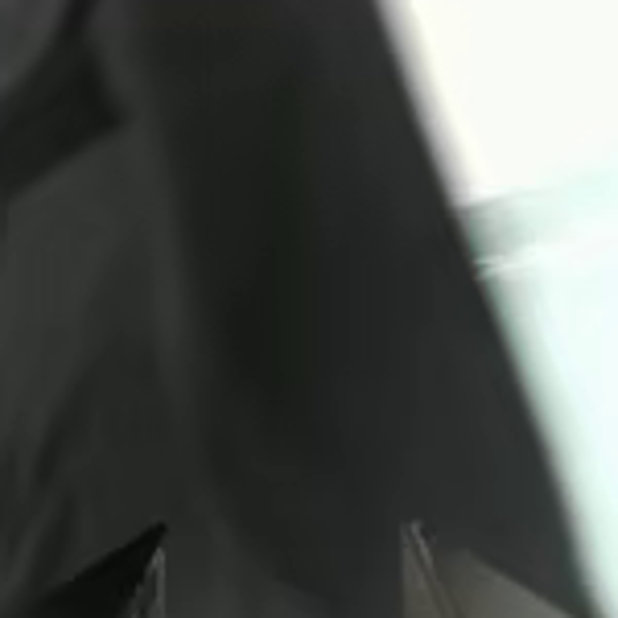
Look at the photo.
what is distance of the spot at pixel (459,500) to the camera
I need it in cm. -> Roughly 28.8 cm.
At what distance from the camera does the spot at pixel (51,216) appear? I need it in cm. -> Roughly 40.3 cm.
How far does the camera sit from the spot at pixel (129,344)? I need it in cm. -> Roughly 38.1 cm.
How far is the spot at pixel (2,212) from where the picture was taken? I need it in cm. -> Roughly 42.6 cm.
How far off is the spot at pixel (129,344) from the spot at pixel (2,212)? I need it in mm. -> Roughly 99 mm.
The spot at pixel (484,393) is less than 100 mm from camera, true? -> Nope.
